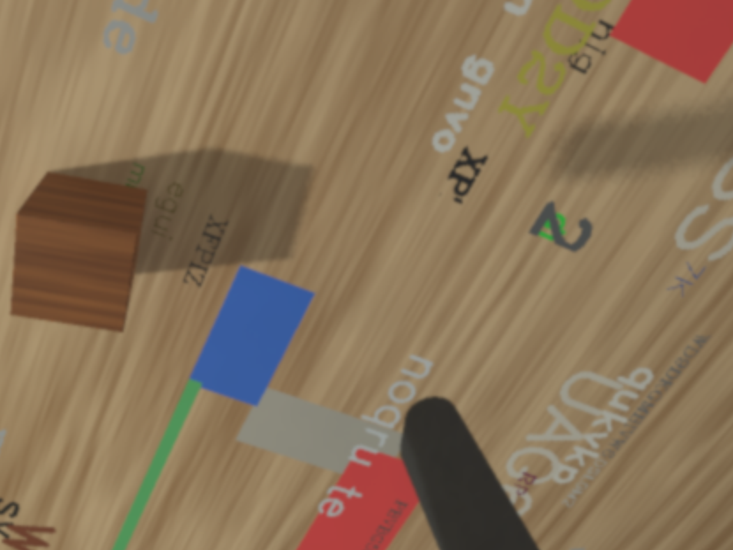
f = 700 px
> What's the front-to-back distance from the block located at 76,252 to point 539,7, relative to the camera, in m? Number only.
0.054
> Depth reading at point 726,250, in m? Number only.
0.300
> Say the depth of point 583,366. (Unit: m) Number only.
0.308
> Report the depth value at point 643,85. (Unit: m) Number only.
0.266
